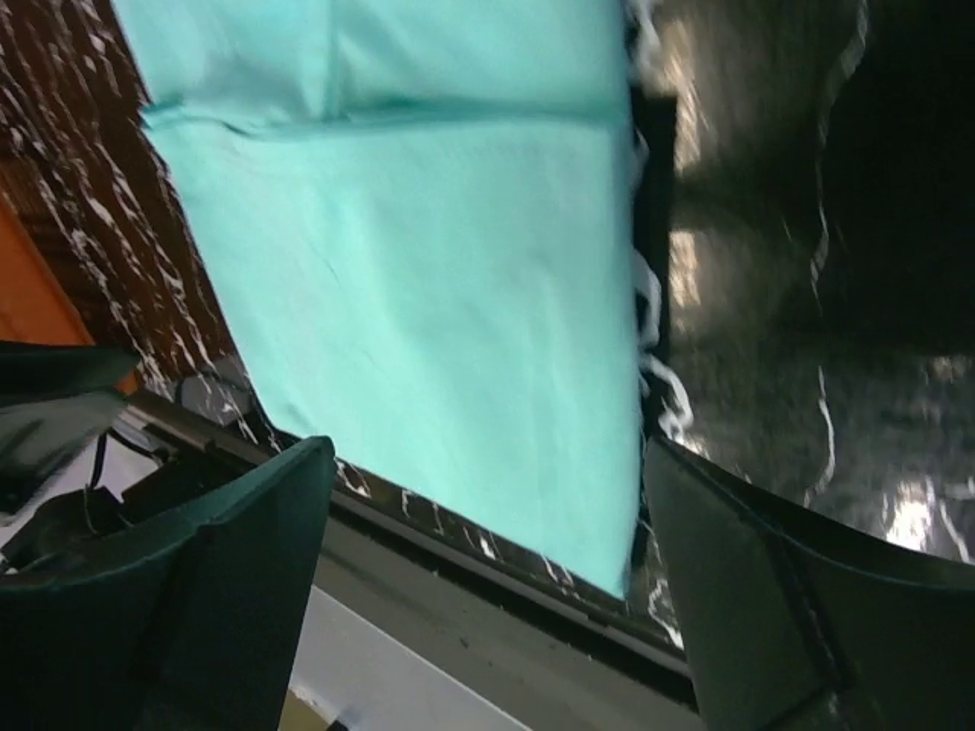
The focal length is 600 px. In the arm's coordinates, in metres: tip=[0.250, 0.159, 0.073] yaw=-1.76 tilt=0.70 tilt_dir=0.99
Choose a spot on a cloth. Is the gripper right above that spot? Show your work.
Cloth: pixel (412, 220)
Spot straight below the gripper: (592, 356)
Offset right in the image ≈ -0.069 m
Offset up in the image ≈ 0.029 m
Image right, in the arm's axes = (cos(yaw), sin(yaw)) = (cos(-1.76), sin(-1.76)) = (-0.188, -0.982)
Image up, in the arm's axes = (-sin(yaw), cos(yaw)) = (0.982, -0.188)
Move = offset right × image right + offset up × image up = -0.069 × (-0.188, -0.982) + 0.029 × (0.982, -0.188) = (0.041, 0.062) m
New position = tip + move = (0.250, 0.159) + (0.041, 0.062) = (0.291, 0.221) m
Length of the move = √(0.041² + 0.062²) = 0.074 m
Lined up (within 0.02 m)? 0.074 ≥ 0.02, so no
